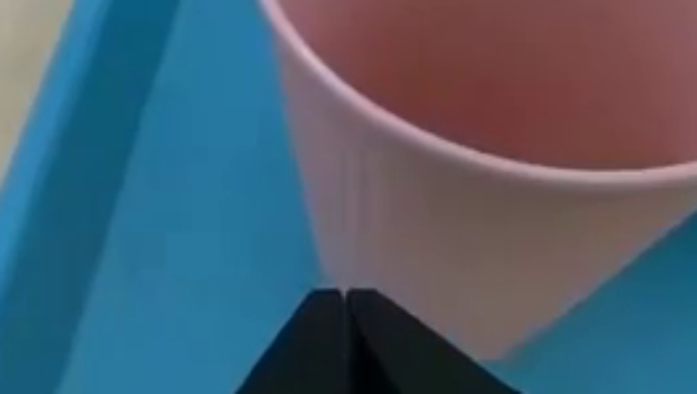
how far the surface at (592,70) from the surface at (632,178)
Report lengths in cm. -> About 6.2 cm.
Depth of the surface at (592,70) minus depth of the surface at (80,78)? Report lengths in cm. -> About -5.6 cm.
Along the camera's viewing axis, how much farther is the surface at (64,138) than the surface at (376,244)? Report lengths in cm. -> About 7.5 cm.
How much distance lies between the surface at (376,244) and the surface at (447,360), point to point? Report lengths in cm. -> About 4.4 cm.
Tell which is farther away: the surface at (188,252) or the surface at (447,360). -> The surface at (188,252).
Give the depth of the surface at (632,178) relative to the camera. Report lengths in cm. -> About 9.6 cm.
